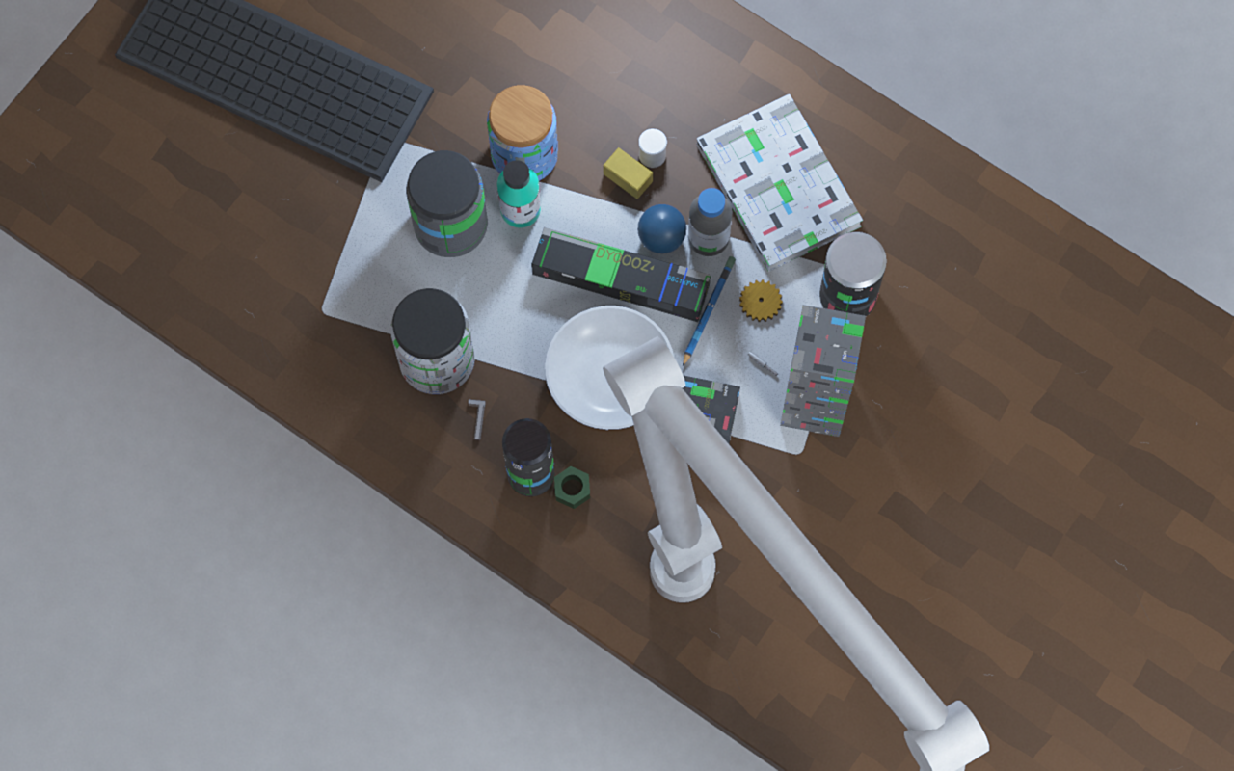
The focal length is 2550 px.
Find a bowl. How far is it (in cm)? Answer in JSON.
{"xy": [587, 358], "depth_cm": 290.2}
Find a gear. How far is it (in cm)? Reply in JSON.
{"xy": [758, 306], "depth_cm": 291.6}
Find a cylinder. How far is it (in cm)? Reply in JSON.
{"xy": [652, 147], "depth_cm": 294.2}
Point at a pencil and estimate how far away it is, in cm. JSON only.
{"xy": [709, 308], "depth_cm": 291.5}
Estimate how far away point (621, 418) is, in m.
2.868
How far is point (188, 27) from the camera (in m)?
3.018
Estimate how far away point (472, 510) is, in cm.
285.2
